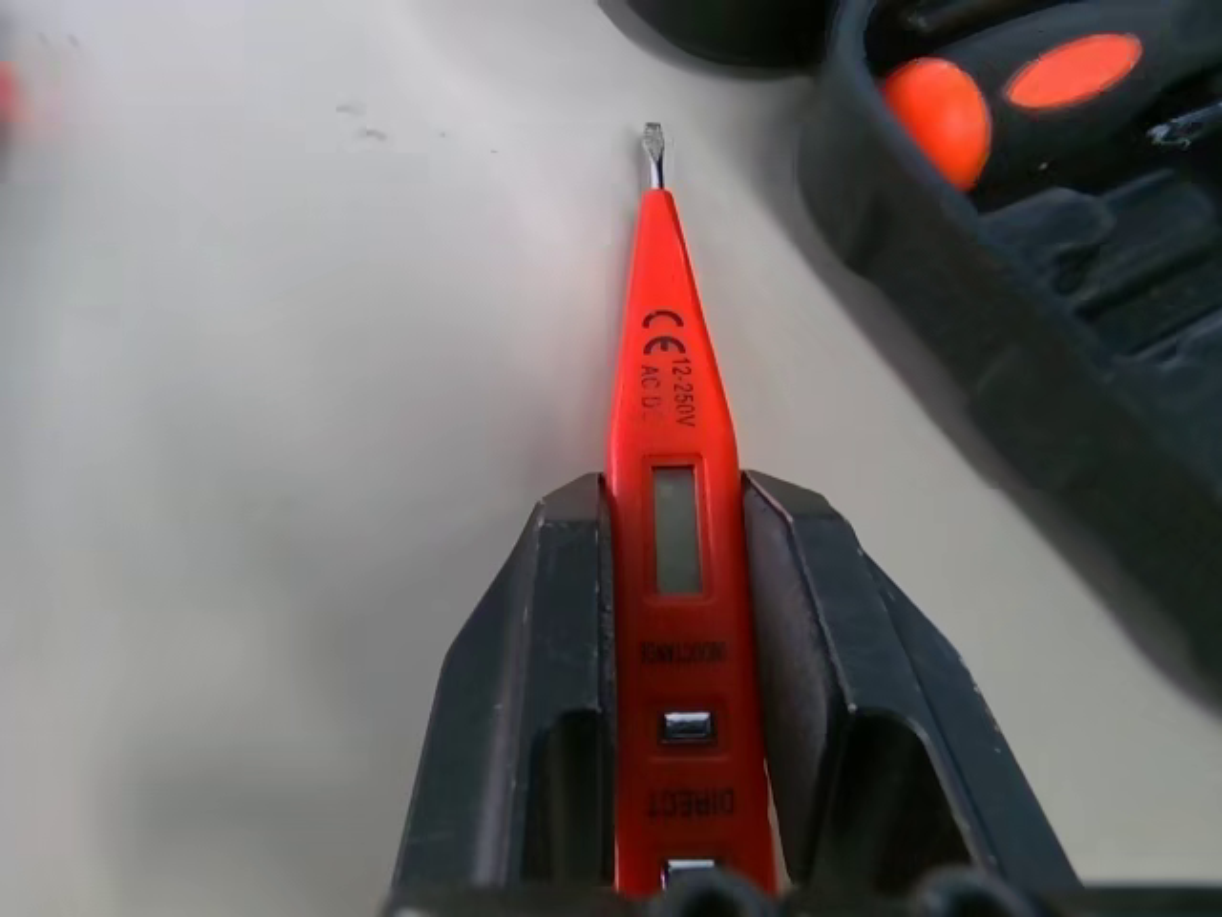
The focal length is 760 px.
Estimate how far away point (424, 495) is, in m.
0.10
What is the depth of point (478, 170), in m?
0.12
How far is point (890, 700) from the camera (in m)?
0.06
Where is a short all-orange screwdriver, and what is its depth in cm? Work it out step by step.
Pixel: (661, 363)
Edges: (682, 233), (697, 859)
Size in pixels = sqrt((697 - 682)**2 + (859 - 233)**2) = 626 px
Actual size ~ 8.1 cm
Distance = focal length * actual size / size in pixels = 760 * 8.1 / 626 = 9.8 cm
